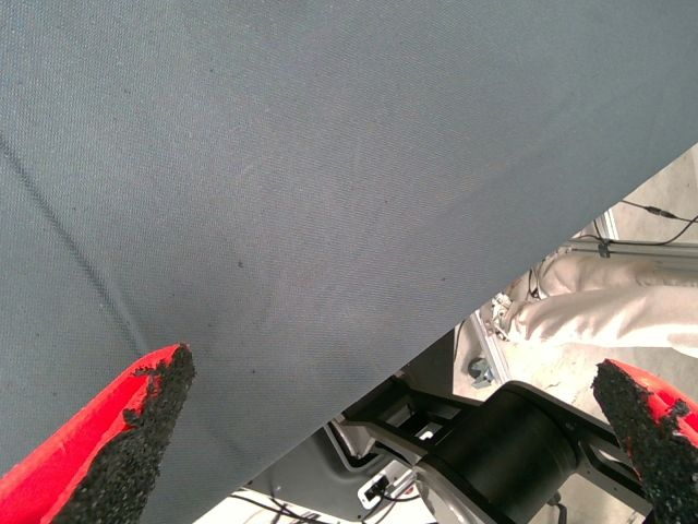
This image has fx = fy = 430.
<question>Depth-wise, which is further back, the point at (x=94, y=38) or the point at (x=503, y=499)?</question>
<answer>The point at (x=503, y=499).</answer>
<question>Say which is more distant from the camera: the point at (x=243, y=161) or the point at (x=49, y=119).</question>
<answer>Probably the point at (x=243, y=161).</answer>
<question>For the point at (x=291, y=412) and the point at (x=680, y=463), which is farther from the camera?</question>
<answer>The point at (x=291, y=412) is more distant.</answer>
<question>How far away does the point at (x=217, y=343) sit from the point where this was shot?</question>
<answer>The depth is 17.2cm.</answer>
